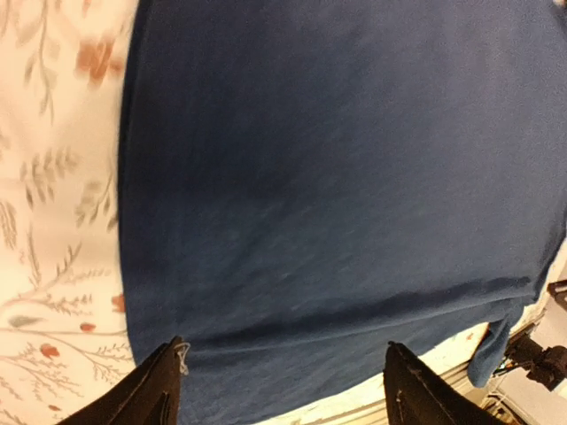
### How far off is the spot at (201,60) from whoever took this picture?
10.0 centimetres

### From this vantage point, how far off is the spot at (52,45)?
7.7 centimetres

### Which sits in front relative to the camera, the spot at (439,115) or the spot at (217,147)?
the spot at (217,147)

